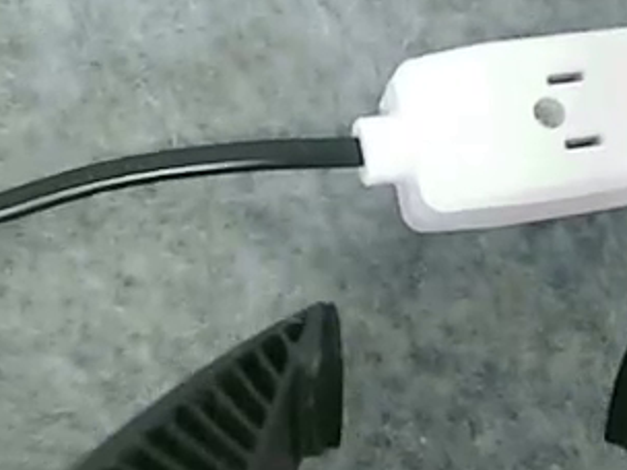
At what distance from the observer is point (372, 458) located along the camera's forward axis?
16.1cm

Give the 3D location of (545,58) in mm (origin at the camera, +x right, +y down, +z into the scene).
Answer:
(41, -31, 159)

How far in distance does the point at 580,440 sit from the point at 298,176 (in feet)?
0.23

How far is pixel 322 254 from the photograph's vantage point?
0.17 meters

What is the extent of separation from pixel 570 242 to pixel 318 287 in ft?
0.16

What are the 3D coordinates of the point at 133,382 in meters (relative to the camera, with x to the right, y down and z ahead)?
(-0.030, 0.024, 0.161)

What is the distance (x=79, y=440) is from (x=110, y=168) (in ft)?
0.15

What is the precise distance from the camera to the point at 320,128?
174 mm

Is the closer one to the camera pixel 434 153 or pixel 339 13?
pixel 434 153

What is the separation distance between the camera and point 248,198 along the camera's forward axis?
16.9 cm

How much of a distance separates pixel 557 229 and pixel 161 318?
0.07 meters

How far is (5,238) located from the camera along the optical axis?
0.539ft

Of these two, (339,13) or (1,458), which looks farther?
(339,13)

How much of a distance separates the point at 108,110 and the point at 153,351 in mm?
44

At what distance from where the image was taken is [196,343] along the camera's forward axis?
0.16 metres

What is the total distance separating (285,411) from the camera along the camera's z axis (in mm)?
116

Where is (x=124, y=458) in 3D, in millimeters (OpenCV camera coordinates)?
(-19, 23, 101)

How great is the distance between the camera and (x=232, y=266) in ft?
0.55

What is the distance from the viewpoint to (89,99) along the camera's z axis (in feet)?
0.56
